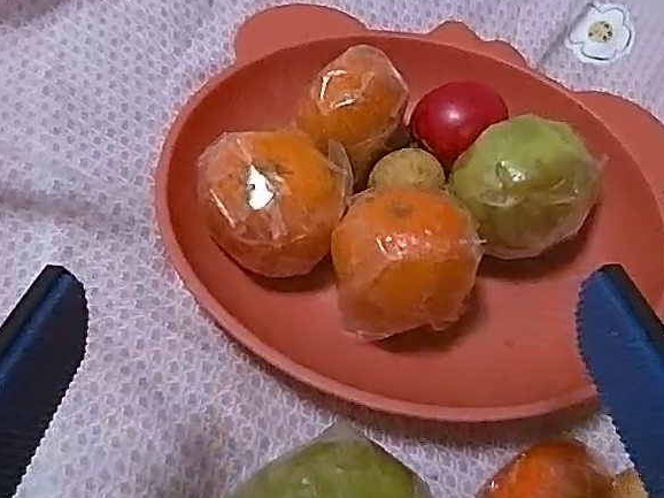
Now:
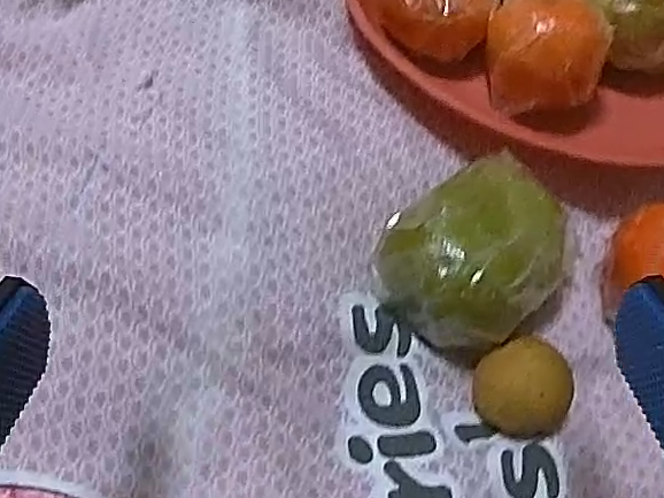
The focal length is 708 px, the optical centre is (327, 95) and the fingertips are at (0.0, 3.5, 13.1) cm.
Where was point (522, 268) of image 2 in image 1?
out of view
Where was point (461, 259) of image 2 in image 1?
out of view
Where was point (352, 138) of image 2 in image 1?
[174, 399]
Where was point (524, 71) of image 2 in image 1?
[372, 308]
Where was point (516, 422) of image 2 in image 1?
out of view
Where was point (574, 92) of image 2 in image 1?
[438, 318]
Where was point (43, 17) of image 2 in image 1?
out of view
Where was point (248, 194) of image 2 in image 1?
[60, 483]
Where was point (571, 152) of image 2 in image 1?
[428, 412]
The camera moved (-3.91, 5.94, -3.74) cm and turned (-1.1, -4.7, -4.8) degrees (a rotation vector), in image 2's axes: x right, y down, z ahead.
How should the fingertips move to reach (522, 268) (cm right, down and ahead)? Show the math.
Match in image 1: out of view, so can't triangulate
Depth by eye ~ 16.4 cm
Right of the camera ~ 4.7 cm
Down from the camera ~ 4.2 cm
From the fingertips = (right, down, depth) - fingertips = (4.7, 4.2, 16.4) - (0.0, 3.5, 13.1) = (4.7, 0.7, 3.3) cm
Between the fingers? no
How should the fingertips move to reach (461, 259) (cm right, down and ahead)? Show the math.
Match in image 1: out of view, so can't triangulate
Depth by eye ~ 16.3 cm
Right of the camera ~ 3.2 cm
Down from the camera ~ 3.9 cm
From the fingertips = (right, down, depth) - fingertips = (3.2, 3.9, 16.3) - (0.0, 3.5, 13.1) = (3.2, 0.4, 3.2) cm
Between the fingers? no
